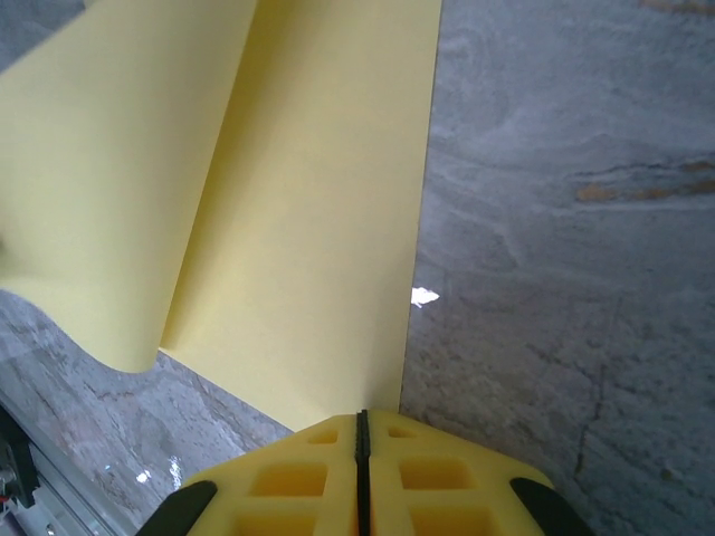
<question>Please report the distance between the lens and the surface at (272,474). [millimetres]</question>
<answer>69mm</answer>
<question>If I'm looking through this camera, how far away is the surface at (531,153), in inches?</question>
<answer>2.4in</answer>
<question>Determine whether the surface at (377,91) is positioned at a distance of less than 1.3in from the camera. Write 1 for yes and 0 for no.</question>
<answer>0</answer>
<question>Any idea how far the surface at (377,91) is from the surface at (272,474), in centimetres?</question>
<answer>6.5cm</answer>
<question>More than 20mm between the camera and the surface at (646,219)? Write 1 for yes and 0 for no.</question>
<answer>1</answer>
